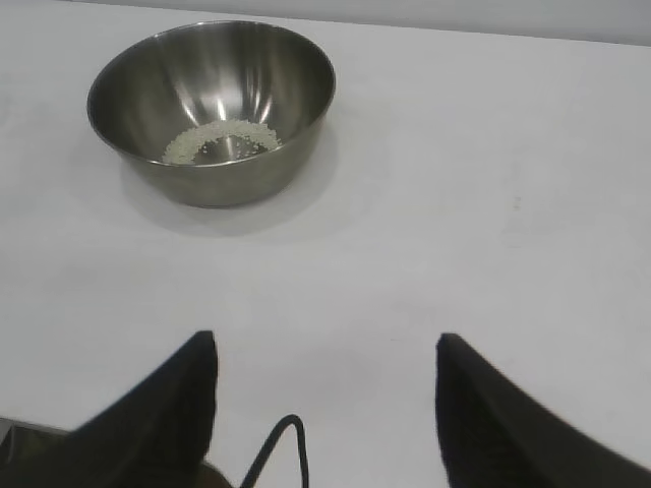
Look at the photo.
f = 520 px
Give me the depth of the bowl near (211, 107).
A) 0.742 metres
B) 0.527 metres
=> B
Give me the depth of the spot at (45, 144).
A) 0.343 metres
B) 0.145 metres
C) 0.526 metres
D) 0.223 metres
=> C
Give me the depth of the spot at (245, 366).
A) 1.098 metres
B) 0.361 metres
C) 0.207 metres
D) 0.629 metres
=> B
